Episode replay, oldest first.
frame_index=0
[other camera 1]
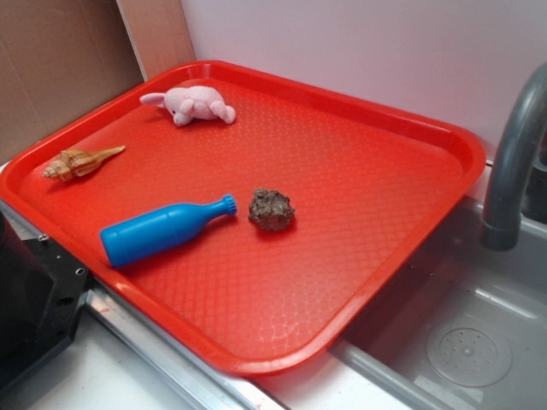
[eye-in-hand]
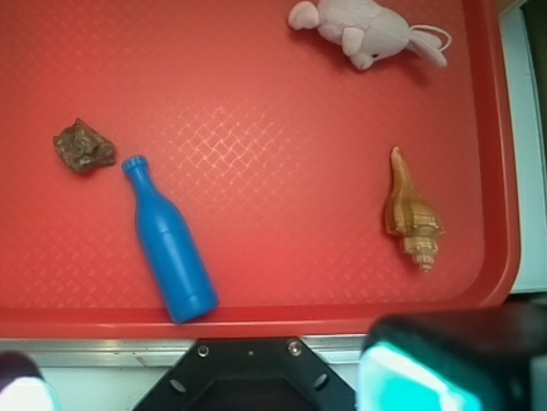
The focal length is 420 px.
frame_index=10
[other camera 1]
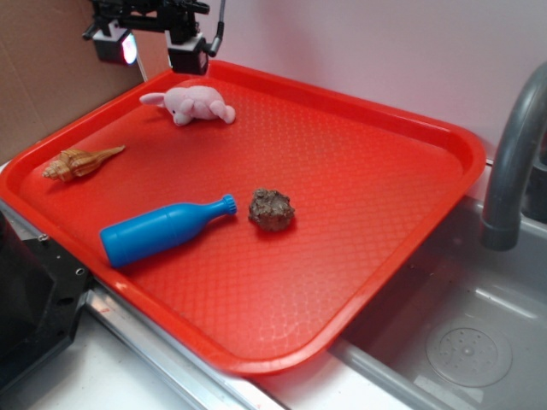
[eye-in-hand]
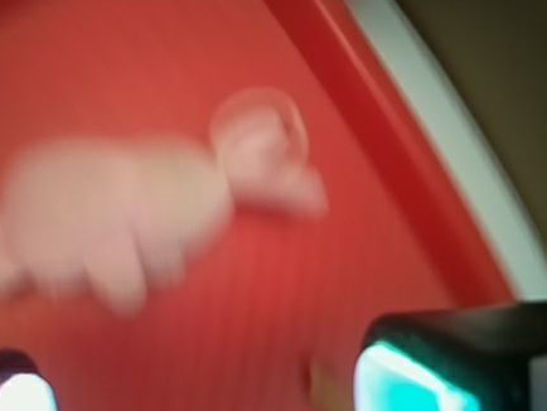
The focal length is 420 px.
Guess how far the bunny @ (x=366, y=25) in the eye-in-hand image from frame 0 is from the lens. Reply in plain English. About 12.1 in.
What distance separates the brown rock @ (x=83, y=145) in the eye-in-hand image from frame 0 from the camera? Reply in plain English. It's roughly 10.9 in from the lens.
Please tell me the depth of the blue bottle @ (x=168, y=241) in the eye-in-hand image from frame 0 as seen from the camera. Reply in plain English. The blue bottle @ (x=168, y=241) in the eye-in-hand image from frame 0 sits about 10.5 in away.
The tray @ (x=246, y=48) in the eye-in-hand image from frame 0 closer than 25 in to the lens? Yes.
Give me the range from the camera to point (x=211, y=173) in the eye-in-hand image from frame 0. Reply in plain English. I'd estimate 11.8 in.
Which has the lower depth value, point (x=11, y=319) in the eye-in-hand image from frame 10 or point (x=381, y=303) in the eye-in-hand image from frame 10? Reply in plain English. Going with point (x=11, y=319) in the eye-in-hand image from frame 10.
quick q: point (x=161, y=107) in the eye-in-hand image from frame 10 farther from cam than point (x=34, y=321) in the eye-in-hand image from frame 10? Yes.
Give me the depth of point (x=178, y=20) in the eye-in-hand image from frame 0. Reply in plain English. Estimated at 12.2 in.
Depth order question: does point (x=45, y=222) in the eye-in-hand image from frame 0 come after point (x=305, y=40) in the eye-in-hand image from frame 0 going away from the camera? No.
